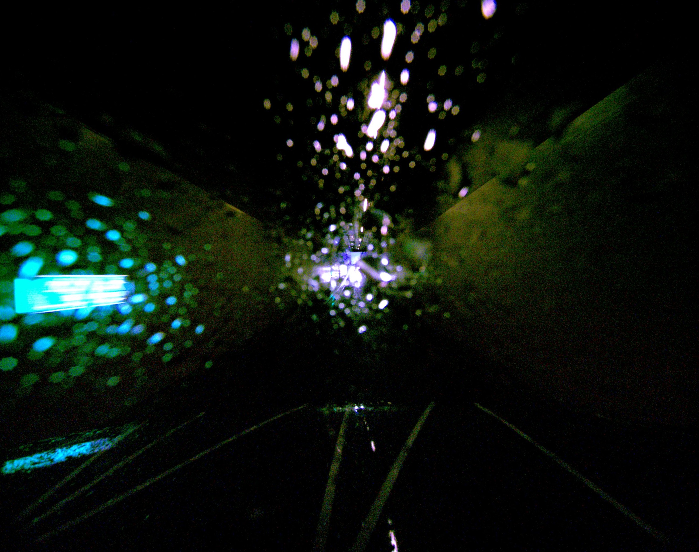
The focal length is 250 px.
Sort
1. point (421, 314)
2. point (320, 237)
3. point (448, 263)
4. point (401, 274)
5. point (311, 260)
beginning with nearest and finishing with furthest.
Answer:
point (448, 263)
point (421, 314)
point (401, 274)
point (311, 260)
point (320, 237)

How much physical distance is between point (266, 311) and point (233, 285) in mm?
2094

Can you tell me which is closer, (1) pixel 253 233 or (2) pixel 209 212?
(2) pixel 209 212

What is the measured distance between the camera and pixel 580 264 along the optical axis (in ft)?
7.86

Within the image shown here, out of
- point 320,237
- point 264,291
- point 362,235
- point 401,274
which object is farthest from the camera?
point 362,235

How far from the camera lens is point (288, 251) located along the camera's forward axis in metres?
9.61

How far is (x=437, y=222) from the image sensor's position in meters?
6.67

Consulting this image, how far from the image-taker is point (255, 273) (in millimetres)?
6390

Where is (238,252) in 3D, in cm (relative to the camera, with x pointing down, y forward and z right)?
(-58, 551, -252)

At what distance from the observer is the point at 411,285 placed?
9.81 metres

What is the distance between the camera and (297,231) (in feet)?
36.1

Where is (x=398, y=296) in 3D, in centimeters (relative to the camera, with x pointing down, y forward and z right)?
(93, 1301, 253)

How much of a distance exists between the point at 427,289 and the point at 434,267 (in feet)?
3.35

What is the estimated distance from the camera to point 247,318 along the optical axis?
230 inches

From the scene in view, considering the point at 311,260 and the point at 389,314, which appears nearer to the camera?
the point at 389,314

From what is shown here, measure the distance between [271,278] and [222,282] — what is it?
111 inches

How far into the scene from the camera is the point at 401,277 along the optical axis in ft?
39.6

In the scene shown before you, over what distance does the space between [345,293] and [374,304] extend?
634 cm

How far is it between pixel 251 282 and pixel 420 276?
5.42 meters

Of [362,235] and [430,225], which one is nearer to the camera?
[430,225]

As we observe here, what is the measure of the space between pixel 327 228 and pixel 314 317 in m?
10.1

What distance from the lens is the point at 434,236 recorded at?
6976mm

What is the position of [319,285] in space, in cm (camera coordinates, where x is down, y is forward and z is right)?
(43, 1705, -221)
